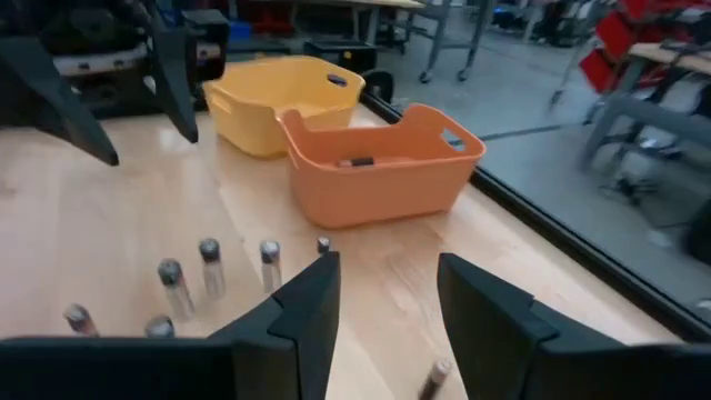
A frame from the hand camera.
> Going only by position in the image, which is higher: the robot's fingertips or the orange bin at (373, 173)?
the orange bin at (373, 173)
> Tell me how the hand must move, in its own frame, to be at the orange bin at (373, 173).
right by 3 millimeters, down by 34 millimeters and forward by 216 millimeters
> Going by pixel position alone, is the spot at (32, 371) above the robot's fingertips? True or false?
false
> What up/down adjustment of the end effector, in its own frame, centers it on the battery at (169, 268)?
down by 69 millimeters
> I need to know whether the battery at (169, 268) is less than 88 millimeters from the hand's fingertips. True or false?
false
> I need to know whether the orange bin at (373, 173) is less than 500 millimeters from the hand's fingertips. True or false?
true
